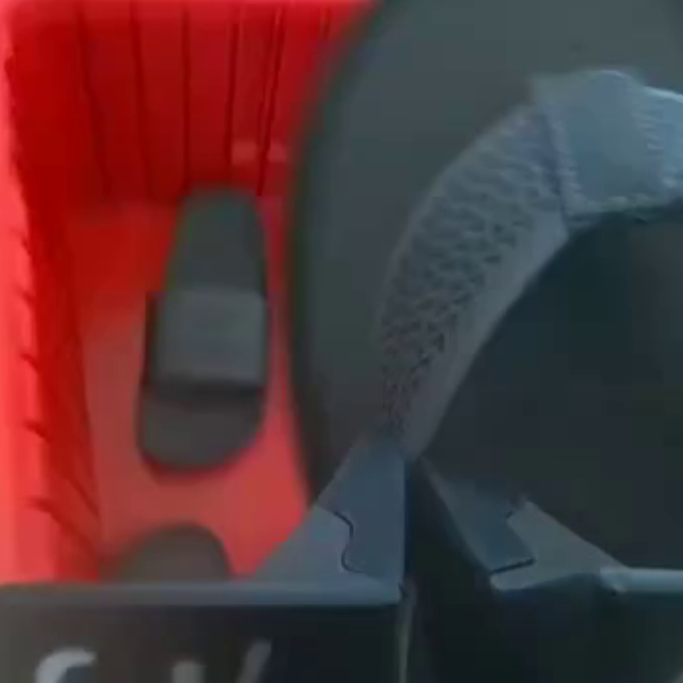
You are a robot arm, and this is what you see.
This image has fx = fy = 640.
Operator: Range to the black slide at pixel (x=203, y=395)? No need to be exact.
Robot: 0.45 m.
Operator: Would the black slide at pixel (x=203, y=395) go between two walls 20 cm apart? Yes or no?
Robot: yes
